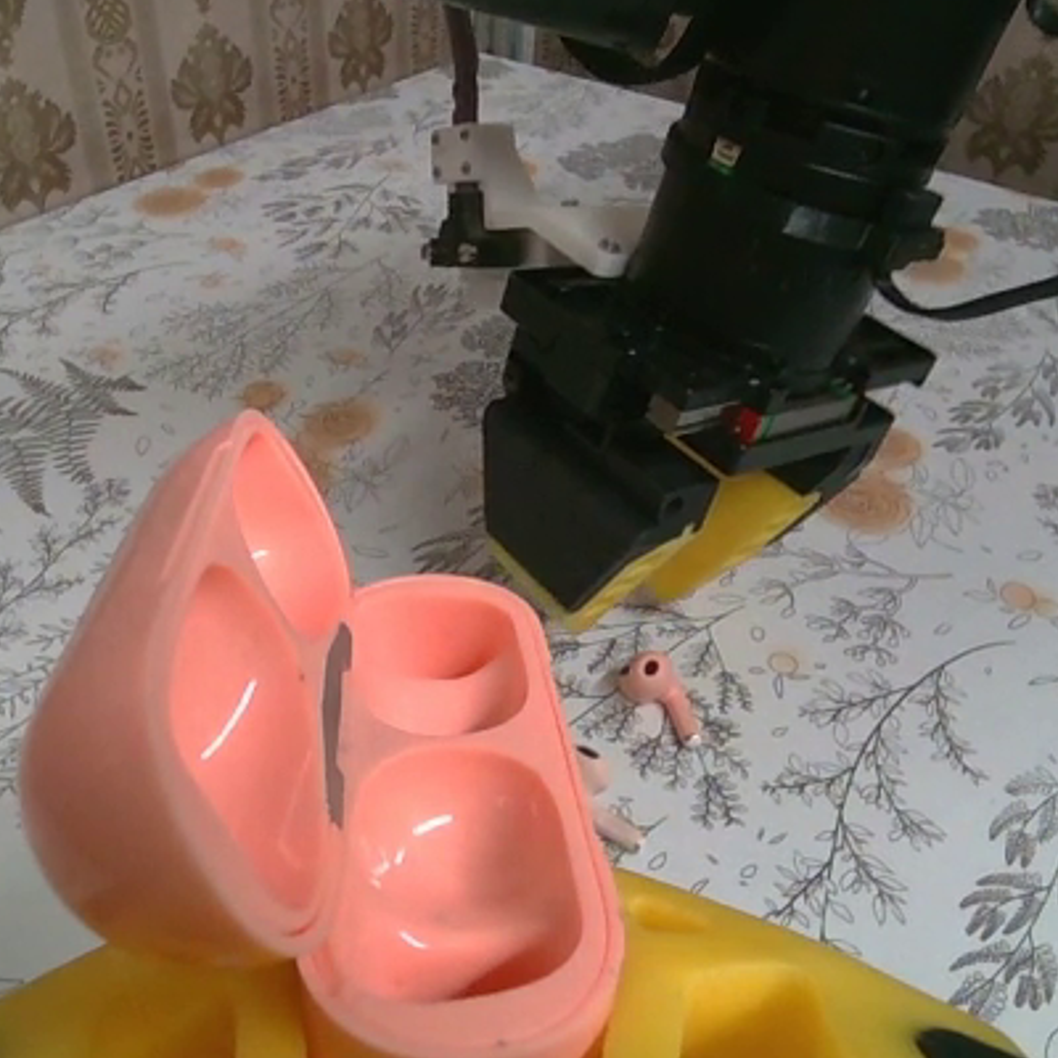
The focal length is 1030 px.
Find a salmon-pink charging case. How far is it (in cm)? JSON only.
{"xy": [284, 763], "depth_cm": 7.2}
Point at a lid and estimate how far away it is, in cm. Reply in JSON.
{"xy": [178, 784], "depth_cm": 5.4}
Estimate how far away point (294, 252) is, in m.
0.537
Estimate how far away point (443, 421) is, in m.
0.422
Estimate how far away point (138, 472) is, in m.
0.395
